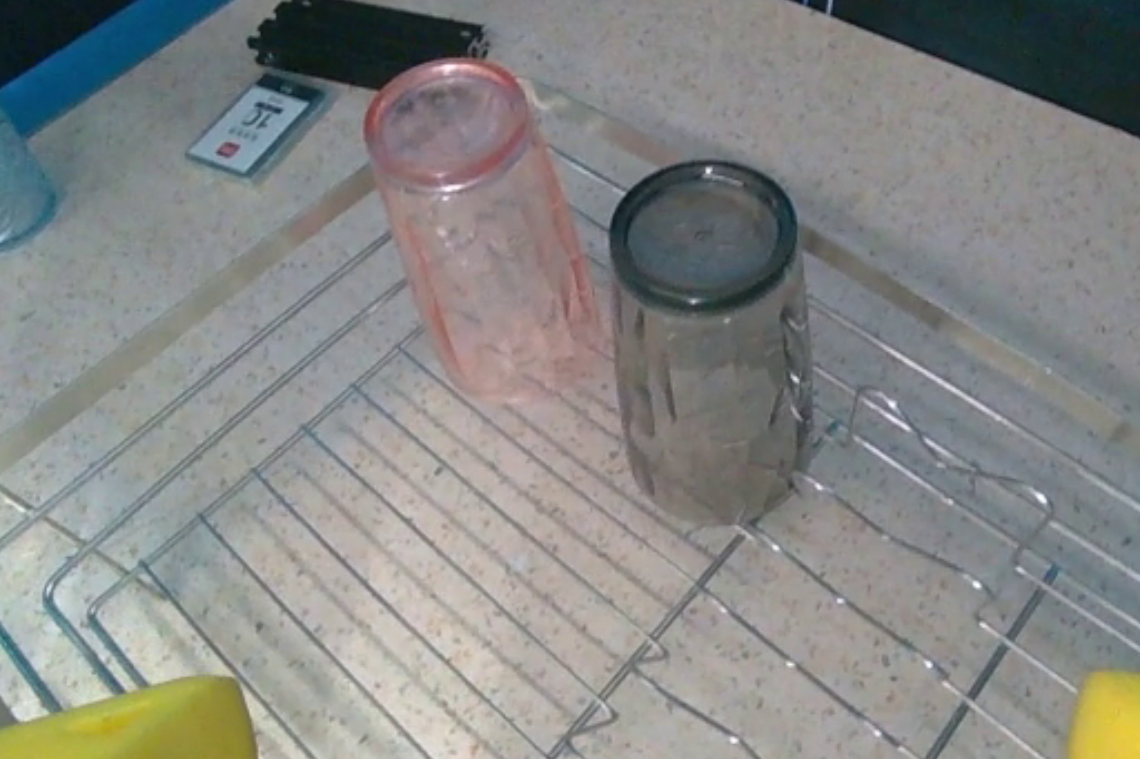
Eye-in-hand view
Operator: If the arm must grab whichever item is horizontally nearer the left edge of the image, which does it take, the pink cup at column 479, row 230 or the smoky grey cup at column 709, row 343?
Robot: The pink cup.
Operator: If a marble started at the black ridged bar at column 364, row 38 and rolled straight toward the left edge of the photo, would it cross the photo's centre line?
Robot: No.
Operator: If the gripper always grabs whichever remaining object is closest to the camera, would it grab the black ridged bar at column 364, row 38 earlier than the pink cup at column 479, row 230?
Robot: No.
Operator: Printing this photo line by line beginning at the top, would the black ridged bar at column 364, row 38 start printing earlier than the smoky grey cup at column 709, row 343?
Robot: Yes.
Operator: If a crop box centered on the pink cup at column 479, row 230 were slid until it was centered on the smoky grey cup at column 709, row 343, would it slide left or right?
Robot: Right.
Operator: Could the gripper sweep through the whole left half of the photo and hit the black ridged bar at column 364, row 38?
Robot: Yes.
